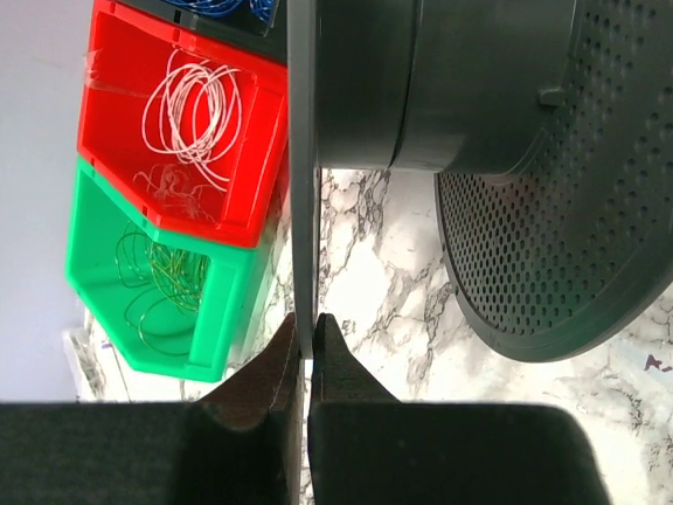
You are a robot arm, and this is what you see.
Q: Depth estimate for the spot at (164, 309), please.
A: 15.8 in
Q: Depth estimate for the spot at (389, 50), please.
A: 4.4 in
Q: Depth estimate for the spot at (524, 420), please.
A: 1.3 in
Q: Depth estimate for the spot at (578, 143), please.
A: 4.3 in
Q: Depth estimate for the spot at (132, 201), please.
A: 12.6 in
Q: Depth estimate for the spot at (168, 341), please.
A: 14.6 in
